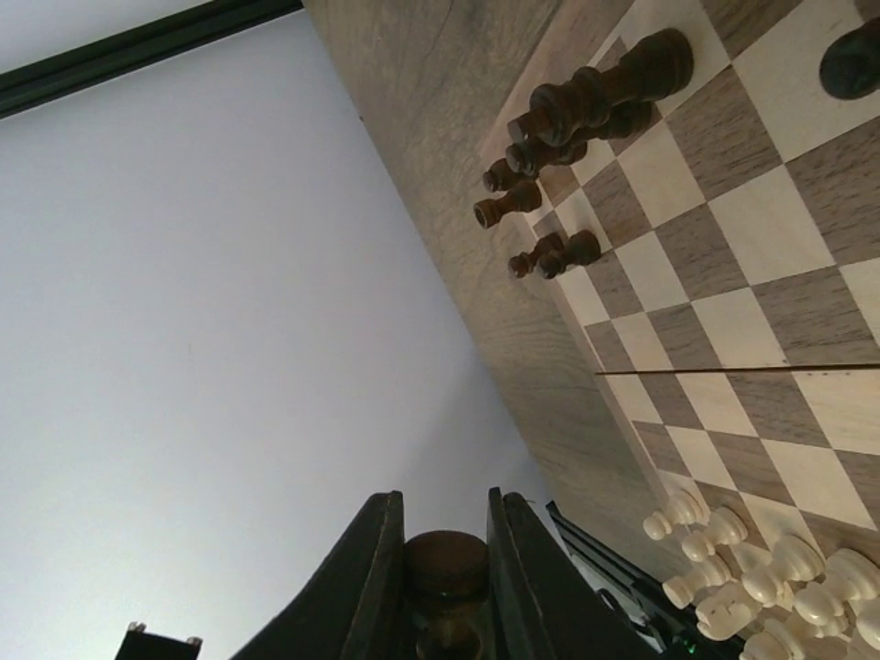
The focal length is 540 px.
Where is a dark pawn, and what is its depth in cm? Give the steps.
Location: (850, 62)
Endpoints: (849, 32), (849, 99)
Span in pixels = 99 − 32 = 67 px
True span ≈ 1.1 cm
Distance from the camera = focal length × true span / span in pixels = 540 × 1.1 / 67 = 8.9 cm
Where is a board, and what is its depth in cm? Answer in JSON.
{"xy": [722, 319], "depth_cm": 18.7}
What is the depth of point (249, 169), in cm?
65.8
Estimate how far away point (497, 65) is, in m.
0.293
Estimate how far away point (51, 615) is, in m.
0.591
